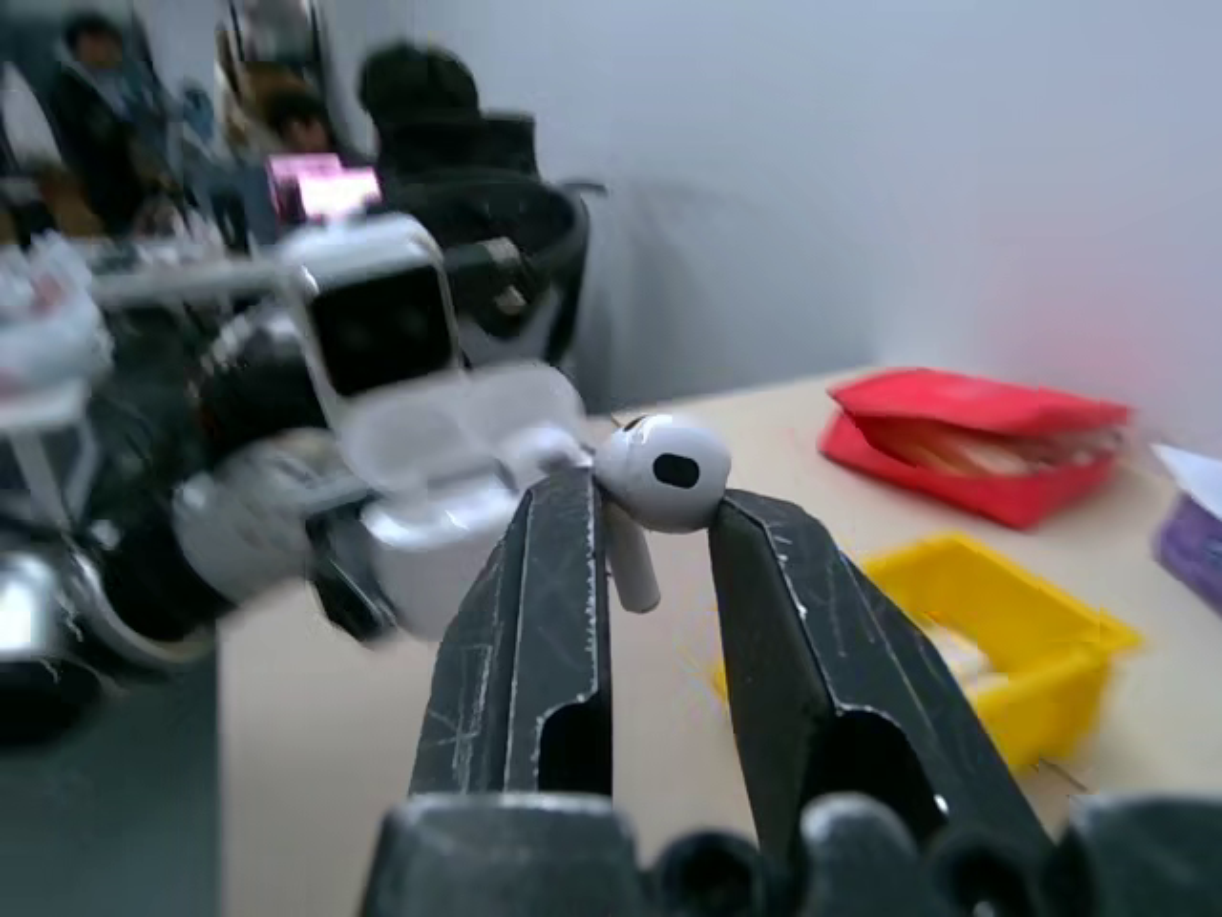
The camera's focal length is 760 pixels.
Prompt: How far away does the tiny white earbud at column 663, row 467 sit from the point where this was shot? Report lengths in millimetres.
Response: 97 millimetres

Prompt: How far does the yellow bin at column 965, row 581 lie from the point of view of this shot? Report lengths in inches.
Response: 16.9 inches

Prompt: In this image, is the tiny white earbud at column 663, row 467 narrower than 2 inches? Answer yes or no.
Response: yes

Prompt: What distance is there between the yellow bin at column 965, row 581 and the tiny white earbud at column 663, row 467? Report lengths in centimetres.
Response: 39.6 centimetres

